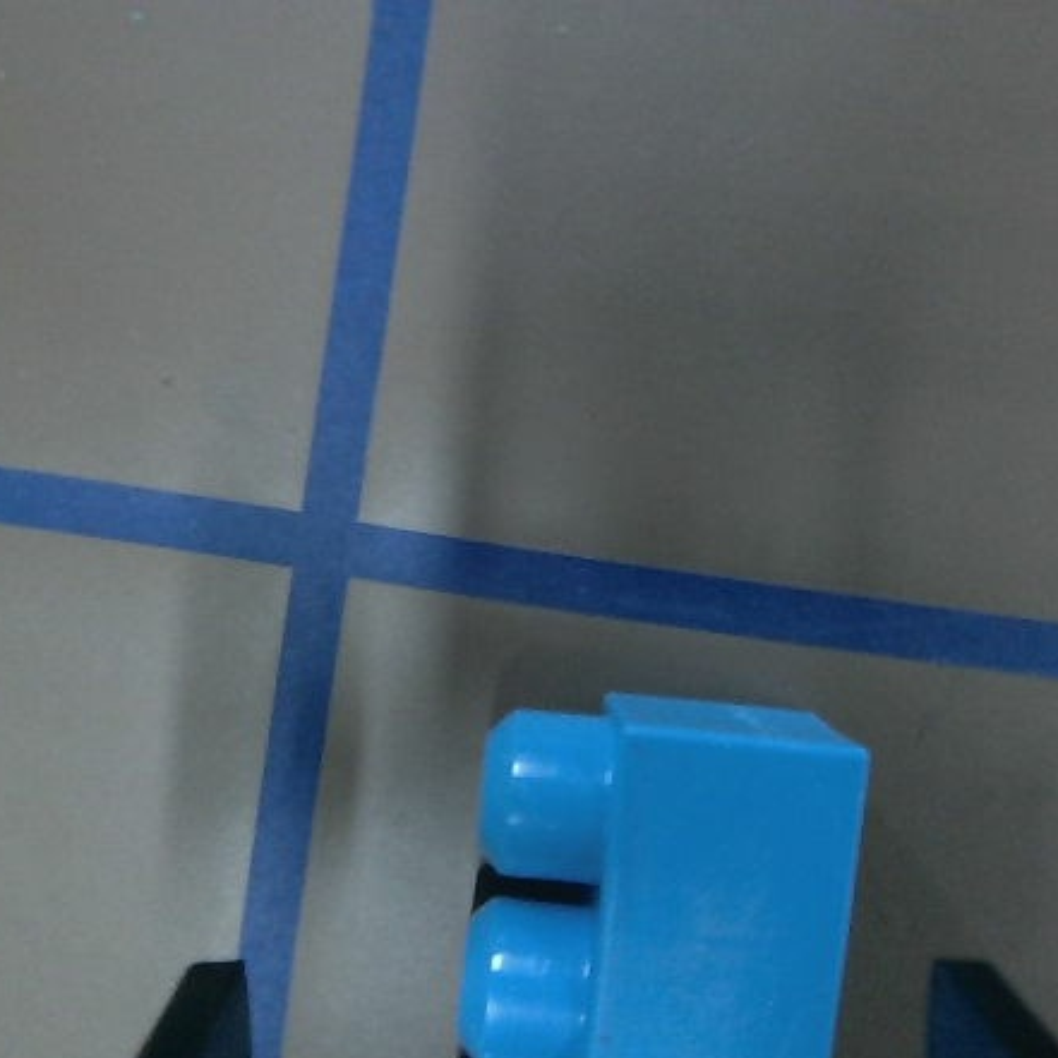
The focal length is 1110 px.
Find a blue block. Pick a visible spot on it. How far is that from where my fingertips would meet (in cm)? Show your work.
Where the fingertips would meet: pixel (596, 979), depth ~ 16.0 cm
Blue block: pixel (682, 996), depth ~ 17.1 cm
Forward = object depth - fingertip depth = 17.1 - 16.0 = 1.1 cm
Right of the fingertips ~ 1.4 cm
Down from the fingertips ~ 0.6 cm
Total distance = sqrt(forward**2 + right**2 + down**2) = sqrt(1.1**2 + 1.4**2 + 0.6**2) = 1.9 cm
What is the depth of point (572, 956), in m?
0.18
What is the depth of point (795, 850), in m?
0.17
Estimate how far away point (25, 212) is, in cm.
19.3
